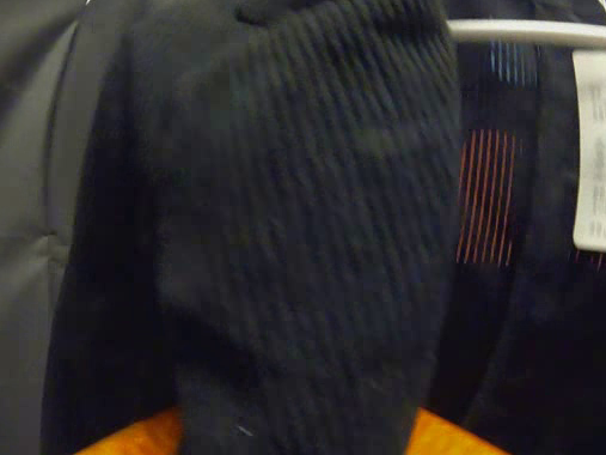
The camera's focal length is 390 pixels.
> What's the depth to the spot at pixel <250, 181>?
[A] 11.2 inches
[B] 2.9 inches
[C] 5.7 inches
B
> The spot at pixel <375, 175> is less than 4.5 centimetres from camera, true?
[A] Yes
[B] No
B
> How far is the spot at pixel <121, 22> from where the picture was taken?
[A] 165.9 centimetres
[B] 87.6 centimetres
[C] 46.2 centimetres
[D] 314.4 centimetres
B
